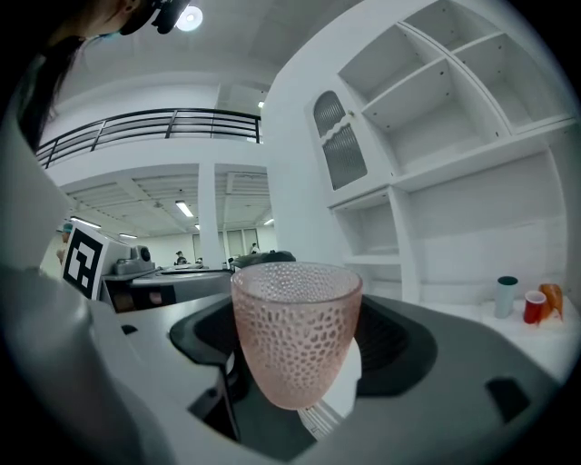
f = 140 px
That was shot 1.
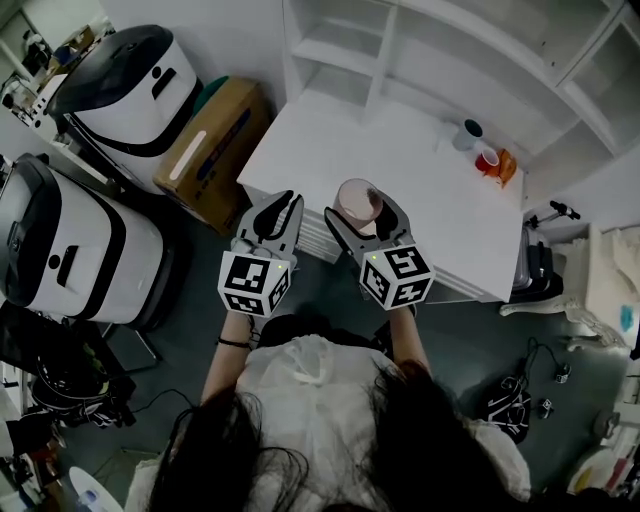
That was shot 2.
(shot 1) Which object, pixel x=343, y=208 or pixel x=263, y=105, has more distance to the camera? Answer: Pixel x=263, y=105
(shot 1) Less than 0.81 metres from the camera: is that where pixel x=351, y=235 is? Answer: Yep
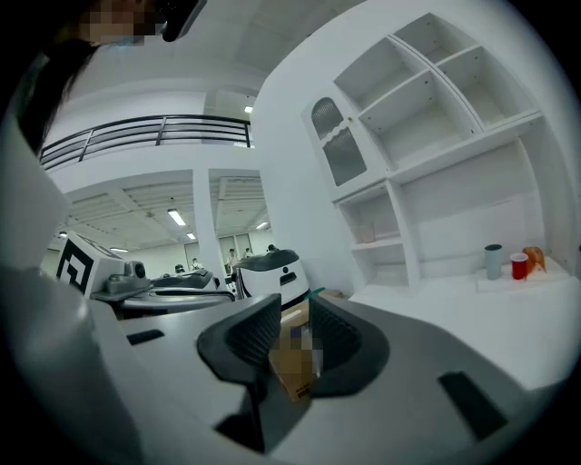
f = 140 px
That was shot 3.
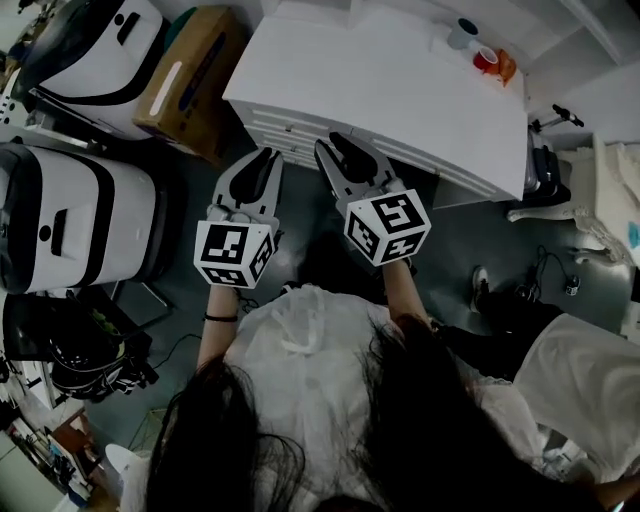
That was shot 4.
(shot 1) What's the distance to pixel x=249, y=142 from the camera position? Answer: About 1.97 metres
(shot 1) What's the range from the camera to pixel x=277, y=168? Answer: About 1.65 metres
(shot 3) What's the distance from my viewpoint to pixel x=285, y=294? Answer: About 1.01 metres
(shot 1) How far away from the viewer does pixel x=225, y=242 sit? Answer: About 4.49 metres
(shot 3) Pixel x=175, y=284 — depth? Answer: About 0.63 metres
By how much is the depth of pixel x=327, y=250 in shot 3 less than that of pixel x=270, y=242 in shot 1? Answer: 3.84 metres
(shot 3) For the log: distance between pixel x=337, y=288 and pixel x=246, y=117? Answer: About 3.41 metres
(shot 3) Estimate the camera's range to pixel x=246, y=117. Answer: About 2.34 metres
